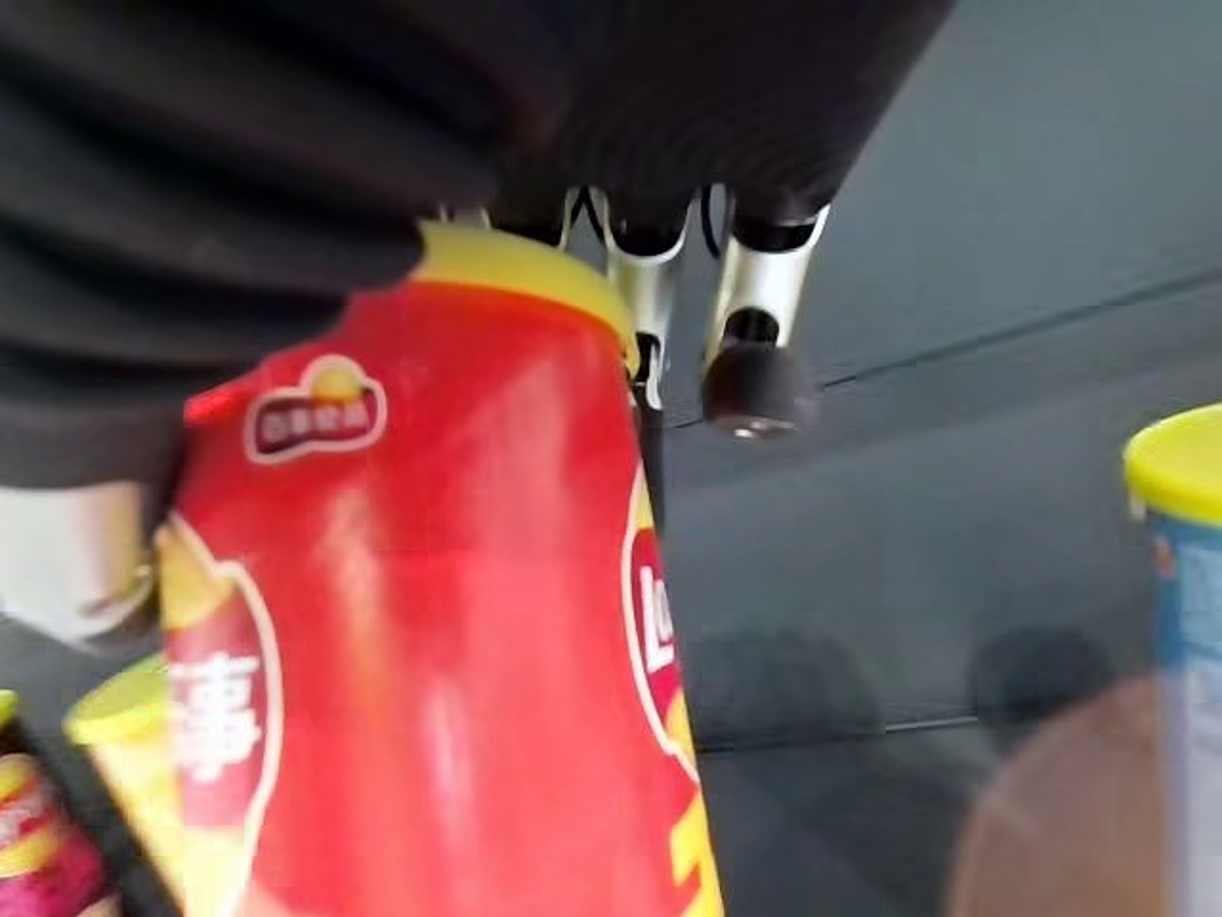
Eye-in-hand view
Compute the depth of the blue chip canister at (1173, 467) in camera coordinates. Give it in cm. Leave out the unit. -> 14.1
